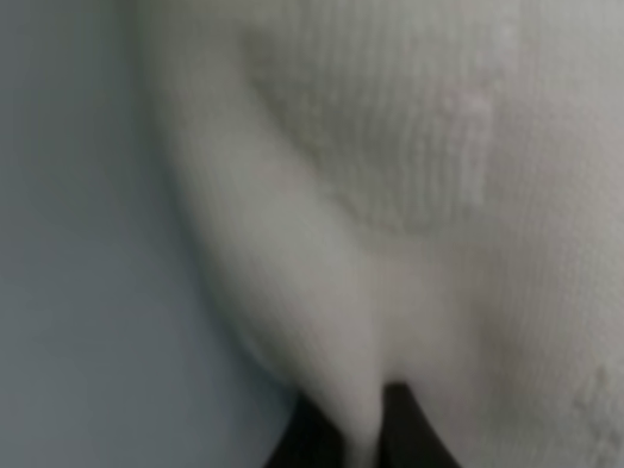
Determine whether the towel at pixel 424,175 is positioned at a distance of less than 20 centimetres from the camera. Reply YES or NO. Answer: YES
